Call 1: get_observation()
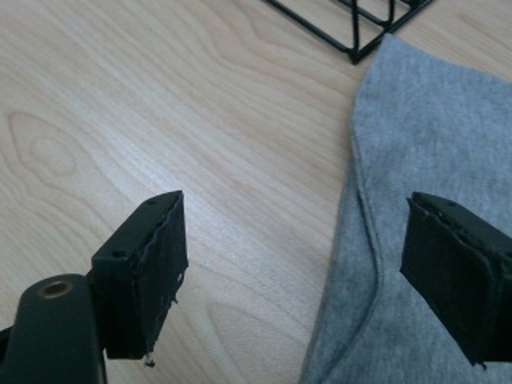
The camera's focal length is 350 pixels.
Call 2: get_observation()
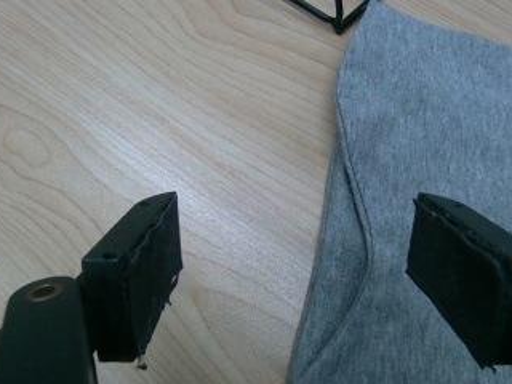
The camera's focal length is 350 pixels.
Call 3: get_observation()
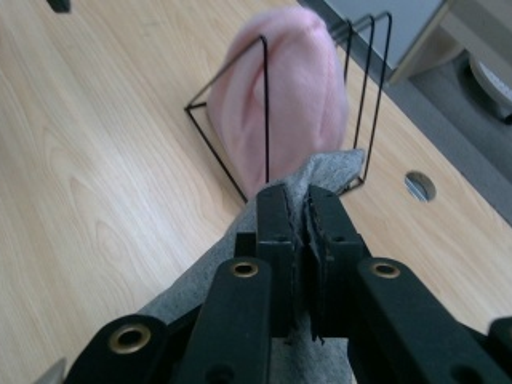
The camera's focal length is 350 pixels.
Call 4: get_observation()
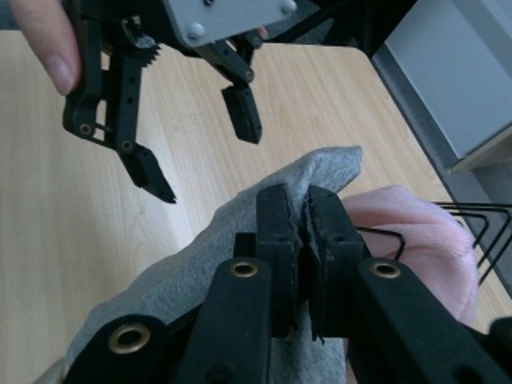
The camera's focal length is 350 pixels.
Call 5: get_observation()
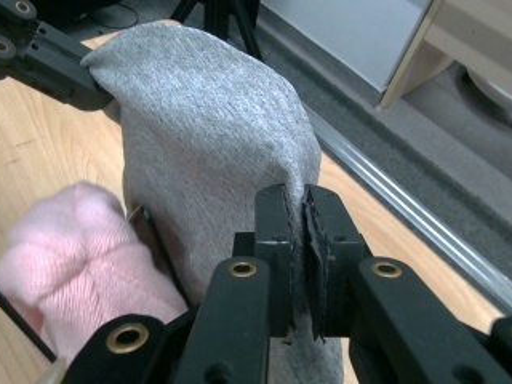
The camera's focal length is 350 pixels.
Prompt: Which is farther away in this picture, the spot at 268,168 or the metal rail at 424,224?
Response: The metal rail at 424,224.

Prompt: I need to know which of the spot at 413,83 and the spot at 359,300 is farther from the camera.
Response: The spot at 413,83.

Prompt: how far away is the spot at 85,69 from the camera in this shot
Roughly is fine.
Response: 6 inches.

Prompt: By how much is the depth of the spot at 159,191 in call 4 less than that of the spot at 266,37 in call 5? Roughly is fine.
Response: 56 inches.

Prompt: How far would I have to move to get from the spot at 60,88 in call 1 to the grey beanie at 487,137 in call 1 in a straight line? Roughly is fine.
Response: 8 inches.

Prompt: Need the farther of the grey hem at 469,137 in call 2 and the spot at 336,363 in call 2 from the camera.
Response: The grey hem at 469,137 in call 2.

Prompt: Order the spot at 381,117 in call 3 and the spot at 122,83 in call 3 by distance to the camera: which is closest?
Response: The spot at 122,83 in call 3.

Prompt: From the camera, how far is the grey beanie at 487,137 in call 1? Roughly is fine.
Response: 6 inches.

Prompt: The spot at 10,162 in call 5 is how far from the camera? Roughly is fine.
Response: 15 inches.

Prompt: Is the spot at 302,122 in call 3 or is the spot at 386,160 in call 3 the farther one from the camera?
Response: The spot at 386,160 in call 3.

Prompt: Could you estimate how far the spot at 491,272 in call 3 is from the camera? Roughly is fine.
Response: 17 inches.

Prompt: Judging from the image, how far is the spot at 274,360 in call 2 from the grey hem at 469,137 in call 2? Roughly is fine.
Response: 5 inches.

